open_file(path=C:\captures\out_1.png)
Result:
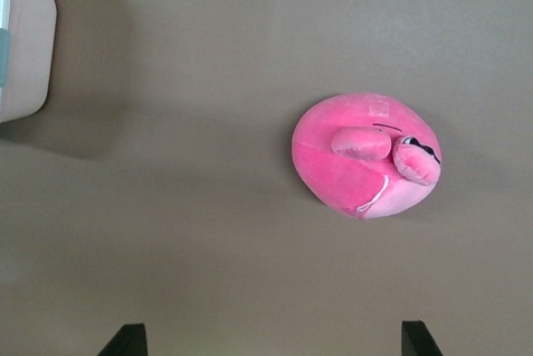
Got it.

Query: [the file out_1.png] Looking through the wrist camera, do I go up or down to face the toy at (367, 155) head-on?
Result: Up.
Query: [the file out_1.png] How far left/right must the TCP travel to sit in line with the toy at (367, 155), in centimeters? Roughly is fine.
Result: Right by 8 cm.
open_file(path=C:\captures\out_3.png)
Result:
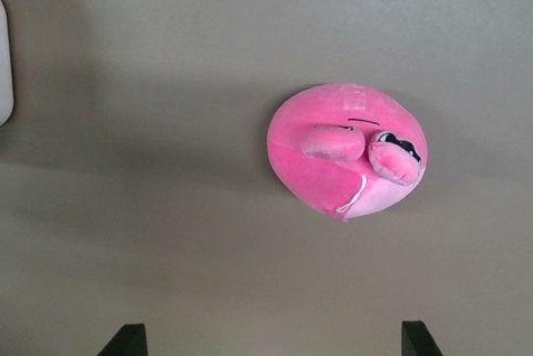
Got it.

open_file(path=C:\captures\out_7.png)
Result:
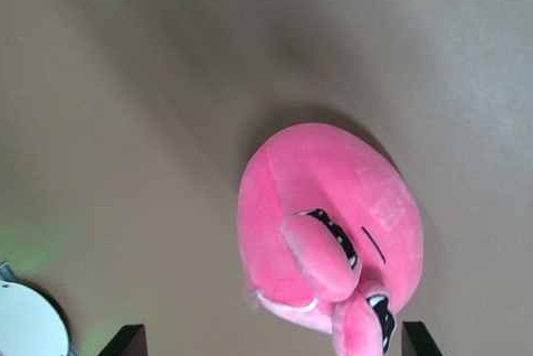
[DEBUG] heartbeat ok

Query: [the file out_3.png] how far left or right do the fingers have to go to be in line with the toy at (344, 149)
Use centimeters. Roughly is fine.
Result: Right by 5 cm.
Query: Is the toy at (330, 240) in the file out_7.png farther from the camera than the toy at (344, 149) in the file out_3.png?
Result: No.
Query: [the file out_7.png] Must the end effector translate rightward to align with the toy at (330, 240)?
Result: Yes.
